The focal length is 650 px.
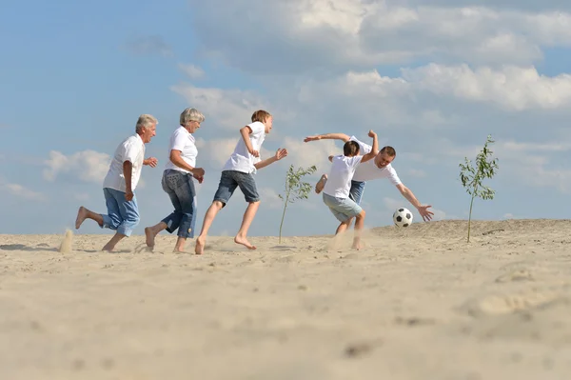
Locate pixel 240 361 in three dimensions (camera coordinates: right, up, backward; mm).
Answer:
(-219, -831, -3156)

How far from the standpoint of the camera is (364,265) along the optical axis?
631cm

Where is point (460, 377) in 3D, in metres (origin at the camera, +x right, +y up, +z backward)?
(0.73, -0.78, -2.72)

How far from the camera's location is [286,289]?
4.85m

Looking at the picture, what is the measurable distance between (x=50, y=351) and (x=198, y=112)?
582 cm

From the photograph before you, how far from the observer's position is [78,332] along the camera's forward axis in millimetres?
3969

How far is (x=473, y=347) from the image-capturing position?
3139 millimetres

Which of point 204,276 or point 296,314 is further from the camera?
point 204,276

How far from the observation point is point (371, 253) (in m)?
7.92

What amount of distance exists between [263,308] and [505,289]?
1679 millimetres

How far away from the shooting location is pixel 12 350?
371cm

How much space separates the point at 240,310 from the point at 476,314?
4.73ft

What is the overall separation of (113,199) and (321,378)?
7321 millimetres

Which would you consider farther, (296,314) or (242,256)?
(242,256)

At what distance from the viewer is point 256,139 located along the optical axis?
8.77 metres

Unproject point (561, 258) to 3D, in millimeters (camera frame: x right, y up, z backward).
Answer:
(2814, -697, -6621)

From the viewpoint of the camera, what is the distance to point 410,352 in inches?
121

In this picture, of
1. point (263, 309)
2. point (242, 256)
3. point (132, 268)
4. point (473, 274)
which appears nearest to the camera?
point (263, 309)

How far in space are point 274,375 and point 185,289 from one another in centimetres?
230

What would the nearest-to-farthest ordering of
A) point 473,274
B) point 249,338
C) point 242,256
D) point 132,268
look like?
point 249,338
point 473,274
point 132,268
point 242,256

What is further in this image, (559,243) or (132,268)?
(559,243)

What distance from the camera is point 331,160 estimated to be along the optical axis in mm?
9695

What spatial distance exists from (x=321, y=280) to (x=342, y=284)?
10.9 inches
